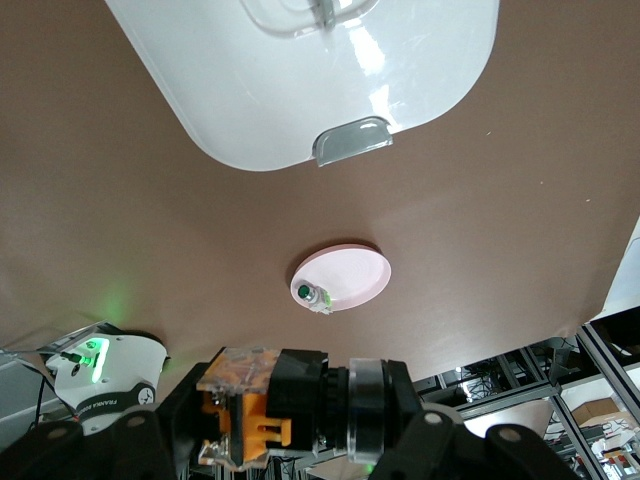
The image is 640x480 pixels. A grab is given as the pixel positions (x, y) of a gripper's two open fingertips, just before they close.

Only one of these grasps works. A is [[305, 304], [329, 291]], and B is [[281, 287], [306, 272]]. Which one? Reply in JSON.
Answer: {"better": "A", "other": "slips"}

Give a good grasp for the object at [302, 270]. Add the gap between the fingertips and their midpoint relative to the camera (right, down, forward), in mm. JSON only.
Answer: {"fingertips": [[361, 270], [393, 248]], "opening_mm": 73, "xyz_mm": [95, 28, 686]}

